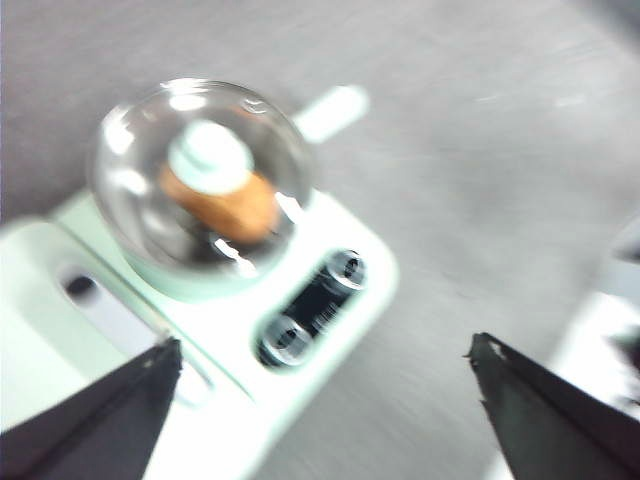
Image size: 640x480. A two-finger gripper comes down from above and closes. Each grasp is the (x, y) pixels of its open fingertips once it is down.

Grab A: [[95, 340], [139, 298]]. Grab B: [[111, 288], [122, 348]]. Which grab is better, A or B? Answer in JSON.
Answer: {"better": "A", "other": "too_narrow"}

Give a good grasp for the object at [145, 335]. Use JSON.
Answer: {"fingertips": [[90, 341], [141, 294]]}

